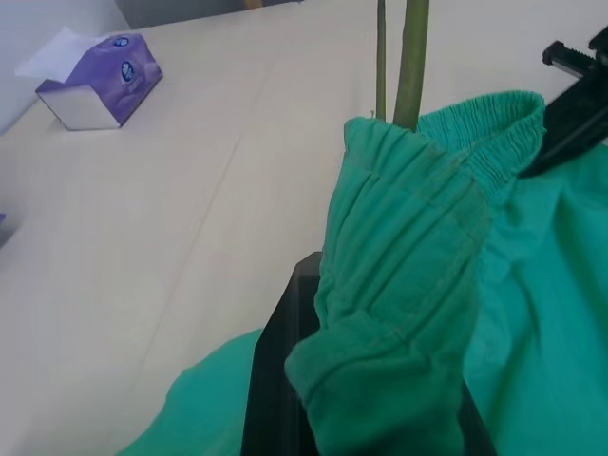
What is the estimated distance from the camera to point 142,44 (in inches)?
18.91

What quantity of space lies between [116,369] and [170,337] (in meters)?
0.040

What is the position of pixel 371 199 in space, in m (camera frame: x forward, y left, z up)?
(0.063, -0.011, 0.005)

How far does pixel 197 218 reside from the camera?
0.311 m

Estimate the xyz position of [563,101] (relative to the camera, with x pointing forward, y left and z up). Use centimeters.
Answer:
(18.9, -13.2, 6.6)

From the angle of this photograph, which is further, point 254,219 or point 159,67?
point 159,67

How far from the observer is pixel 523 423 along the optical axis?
5.64 inches

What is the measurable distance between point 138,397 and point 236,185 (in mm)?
176

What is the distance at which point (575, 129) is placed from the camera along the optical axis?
0.584 ft

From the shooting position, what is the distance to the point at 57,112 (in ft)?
1.507

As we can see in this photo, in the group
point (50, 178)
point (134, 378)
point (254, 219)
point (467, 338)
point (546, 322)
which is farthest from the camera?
point (50, 178)

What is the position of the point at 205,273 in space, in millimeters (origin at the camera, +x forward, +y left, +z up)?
(270, 71, -31)

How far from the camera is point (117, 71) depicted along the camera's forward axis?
447 millimetres

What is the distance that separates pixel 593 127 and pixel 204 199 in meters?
0.270

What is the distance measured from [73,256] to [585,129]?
0.380 meters

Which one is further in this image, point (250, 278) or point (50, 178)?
point (50, 178)

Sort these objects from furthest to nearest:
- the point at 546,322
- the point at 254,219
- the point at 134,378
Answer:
the point at 254,219, the point at 134,378, the point at 546,322

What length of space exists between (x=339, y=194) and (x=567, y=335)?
0.457 feet

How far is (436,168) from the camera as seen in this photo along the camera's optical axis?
2.37 inches

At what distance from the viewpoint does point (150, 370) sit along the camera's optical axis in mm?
232

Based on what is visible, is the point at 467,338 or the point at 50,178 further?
the point at 50,178

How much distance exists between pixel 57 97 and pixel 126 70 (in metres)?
0.086

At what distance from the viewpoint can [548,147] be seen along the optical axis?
179 millimetres
